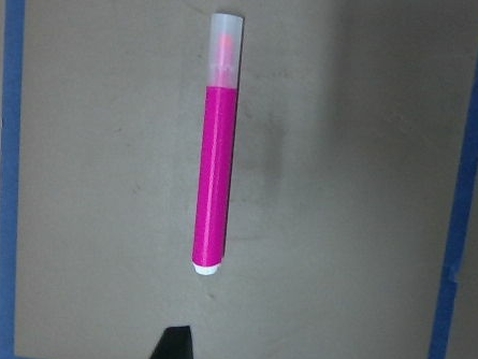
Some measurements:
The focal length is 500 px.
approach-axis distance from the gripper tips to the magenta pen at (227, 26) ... 0.101 m.
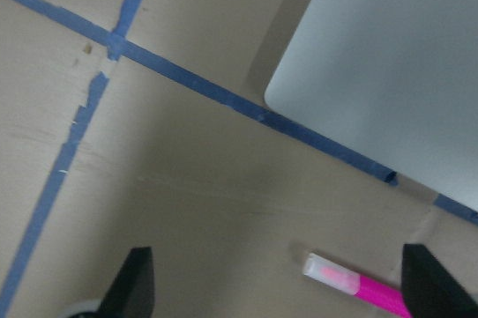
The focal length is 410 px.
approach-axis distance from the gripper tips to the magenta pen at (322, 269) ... 0.110 m.
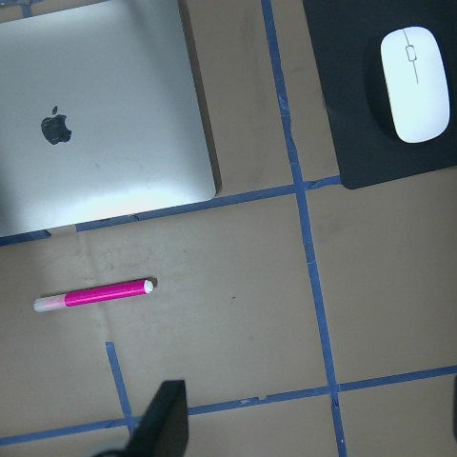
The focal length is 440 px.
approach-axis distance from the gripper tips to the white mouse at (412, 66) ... 0.300 m.
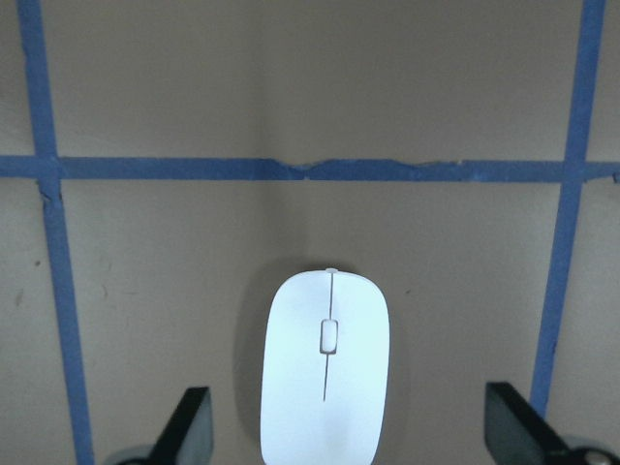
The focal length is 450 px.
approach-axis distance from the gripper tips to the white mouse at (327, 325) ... 0.038 m.
